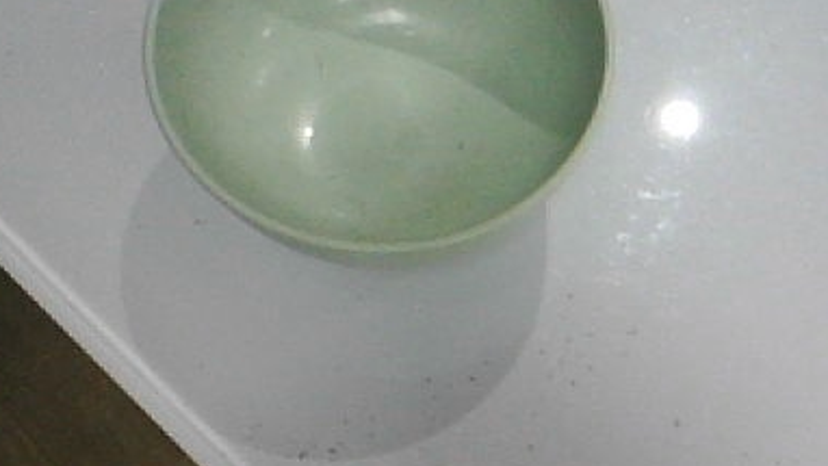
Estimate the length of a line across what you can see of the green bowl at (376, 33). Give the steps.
Actual span ≈ 12.3 cm
Edge pixels: (146, 53), (605, 53)
Span in the image = 605 − 146 = 459 px
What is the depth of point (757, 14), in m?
0.379
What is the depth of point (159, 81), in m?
0.278
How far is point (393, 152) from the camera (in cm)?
34.5
